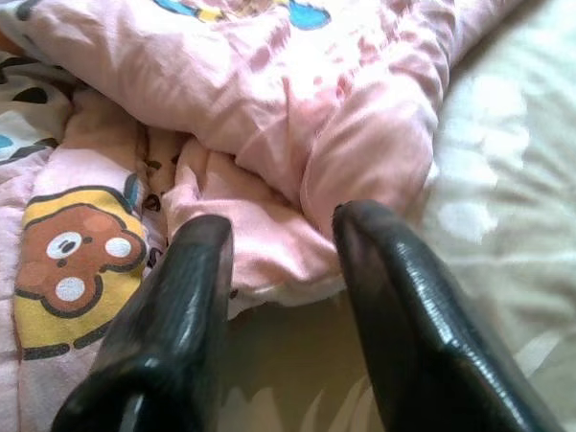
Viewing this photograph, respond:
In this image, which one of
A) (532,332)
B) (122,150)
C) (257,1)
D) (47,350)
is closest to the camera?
(47,350)

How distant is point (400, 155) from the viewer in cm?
13.3

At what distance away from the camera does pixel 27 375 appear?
12.3 cm

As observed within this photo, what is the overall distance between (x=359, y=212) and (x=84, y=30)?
0.636 feet

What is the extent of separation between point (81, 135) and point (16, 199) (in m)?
0.076

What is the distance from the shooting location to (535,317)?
0.550ft

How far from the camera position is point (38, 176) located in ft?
0.588

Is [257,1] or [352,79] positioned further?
[257,1]

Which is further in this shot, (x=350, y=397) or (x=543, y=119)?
(x=543, y=119)

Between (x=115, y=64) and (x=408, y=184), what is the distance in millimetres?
161

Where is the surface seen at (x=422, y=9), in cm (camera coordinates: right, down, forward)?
(8.0, -12.4, 22.6)

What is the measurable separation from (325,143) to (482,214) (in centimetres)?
10.6

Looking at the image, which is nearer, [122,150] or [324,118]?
[324,118]

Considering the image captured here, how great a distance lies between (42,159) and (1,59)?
94mm

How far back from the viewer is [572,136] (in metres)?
0.221

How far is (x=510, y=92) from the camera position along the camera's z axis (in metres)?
0.250

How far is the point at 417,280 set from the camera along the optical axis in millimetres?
64

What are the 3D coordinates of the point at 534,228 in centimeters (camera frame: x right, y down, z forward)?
(12.2, 0.6, 19.0)

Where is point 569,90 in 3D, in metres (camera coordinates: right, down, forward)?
(0.179, -0.080, 0.242)

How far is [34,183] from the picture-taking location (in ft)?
0.590

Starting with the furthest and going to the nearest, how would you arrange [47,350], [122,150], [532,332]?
[122,150], [532,332], [47,350]

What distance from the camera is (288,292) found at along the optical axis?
0.132 m

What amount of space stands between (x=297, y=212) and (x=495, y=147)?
5.68 inches
